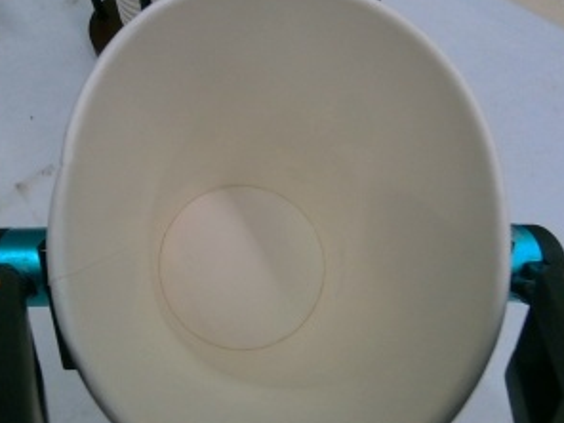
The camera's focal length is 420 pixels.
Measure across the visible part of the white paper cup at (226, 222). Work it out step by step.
Physical size ≈ 7.8 cm
Edge pixels: (52, 222), (507, 222)
Apparent size = 507 − 52 = 455 px
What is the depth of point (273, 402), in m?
0.076
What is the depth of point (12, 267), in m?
0.073
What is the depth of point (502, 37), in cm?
28.3
